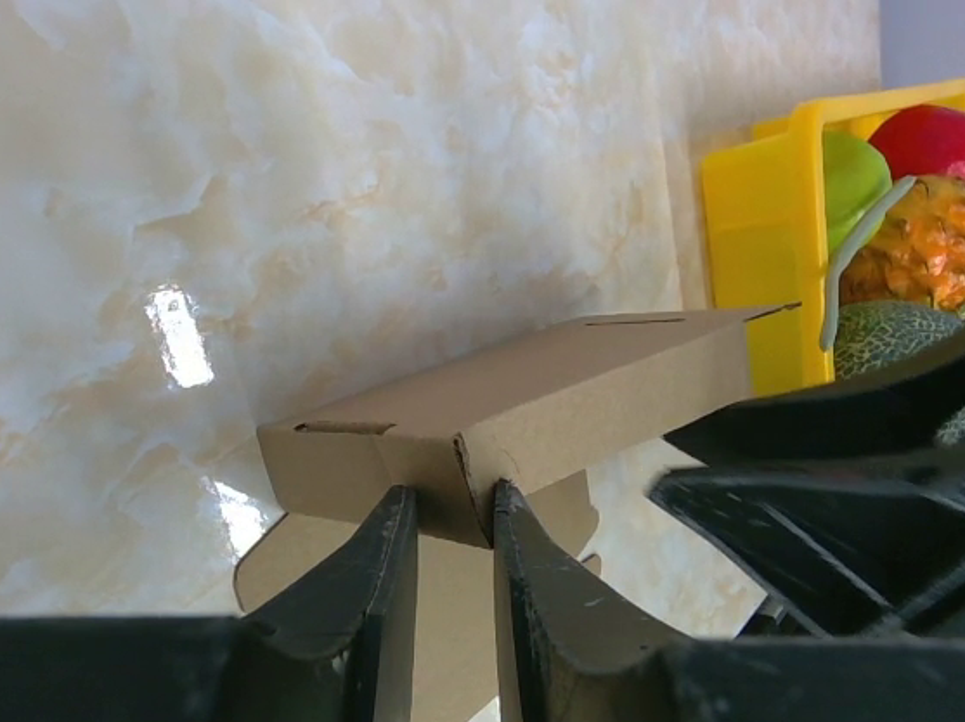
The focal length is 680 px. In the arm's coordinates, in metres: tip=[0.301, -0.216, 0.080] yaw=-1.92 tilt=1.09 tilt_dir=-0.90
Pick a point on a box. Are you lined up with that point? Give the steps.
Box: pixel (529, 411)
Going straight down, the gripper lands at: (454, 503)
Offset right in the picture ≈ 0.012 m
Offset up in the picture ≈ 0.020 m
Picture right, in the arm's axes = (cos(yaw), sin(yaw)) = (cos(-1.92), sin(-1.92)) = (-0.342, -0.940)
Picture up, in the arm's axes = (-sin(yaw), cos(yaw)) = (0.940, -0.342)
Move = offset right · picture right + offset up · picture up = 0.012 · (-0.342, -0.940) + 0.020 · (0.940, -0.342) = (0.015, -0.018) m
New position = tip + move = (0.301, -0.216) + (0.015, -0.018) = (0.316, -0.234) m
Length of the move = √(0.015² + (-0.018)²) = 0.023 m
Lined up (within 0.02 m)? 0.023 ≥ 0.02, so no
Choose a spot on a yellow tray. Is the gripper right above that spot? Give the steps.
Yellow tray: pixel (763, 186)
Going straight down, the gripper lands at: (454, 503)
Offset right in the picture ≈ 0.238 m
Offset up in the picture ≈ 0.128 m
Picture right, in the arm's axes = (cos(yaw), sin(yaw)) = (cos(-1.92), sin(-1.92)) = (-0.342, -0.940)
Picture up, in the arm's axes = (-sin(yaw), cos(yaw)) = (0.940, -0.342)
Move = offset right · picture right + offset up · picture up = 0.238 · (-0.342, -0.940) + 0.128 · (0.940, -0.342) = (0.039, -0.267) m
New position = tip + move = (0.301, -0.216) + (0.039, -0.267) = (0.340, -0.483) m
Length of the move = √(0.039² + (-0.267)²) = 0.270 m
Lined up (within 0.02 m)? 0.270 ≥ 0.02, so no
